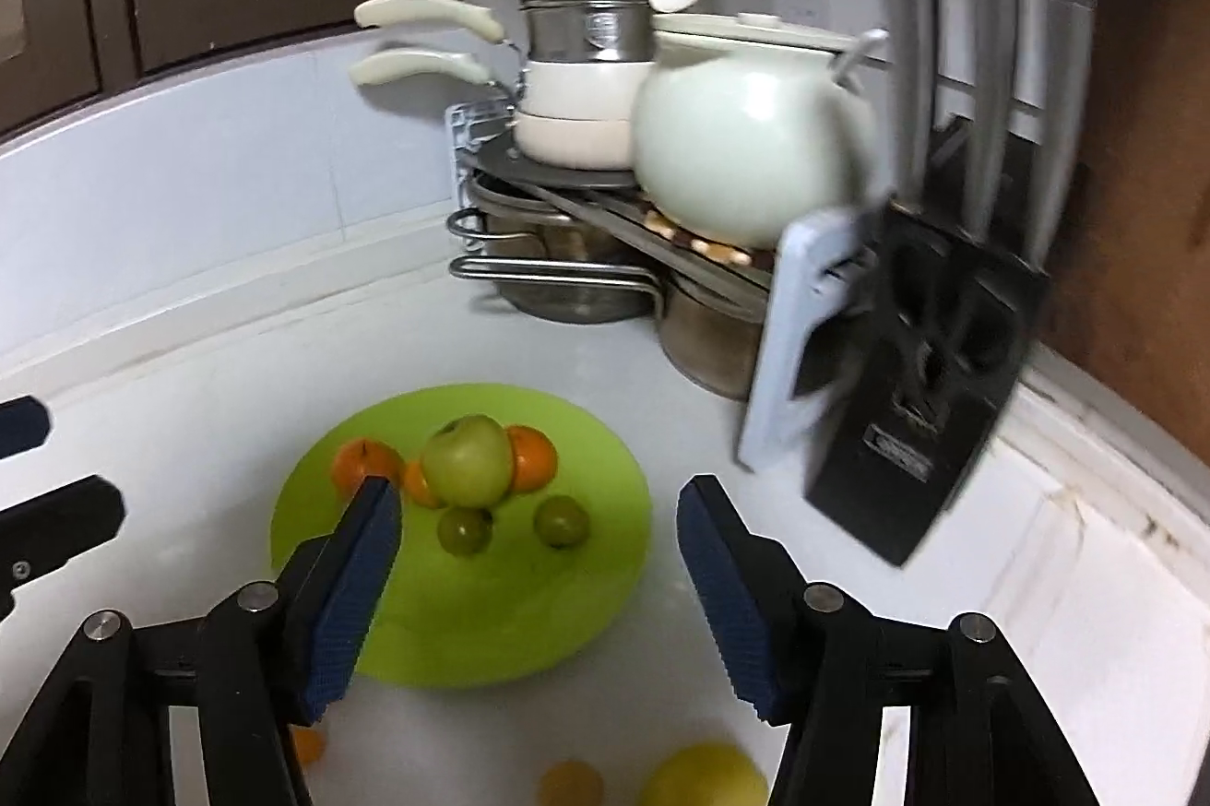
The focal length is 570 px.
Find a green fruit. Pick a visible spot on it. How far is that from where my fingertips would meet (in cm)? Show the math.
Where the fingertips would meet: at (544, 487), depth ≈ 12.9 cm
Green fruit: at (467, 461), depth ≈ 28.2 cm
Forward = object depth - fingertip depth = 28.2 - 12.9 = 15.3 cm
Right of the fingertips ≈ -3.8 cm
Down from the fingertips ≈ 3.0 cm
Total distance = √(forward² + right² + down²) = √(15.3² + (-3.8)² + 3.0²) = 16.0 cm
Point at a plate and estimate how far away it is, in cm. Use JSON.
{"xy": [508, 610], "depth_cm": 26.5}
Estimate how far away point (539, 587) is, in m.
0.277
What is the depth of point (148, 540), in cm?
29.7
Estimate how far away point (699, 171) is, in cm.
29.1
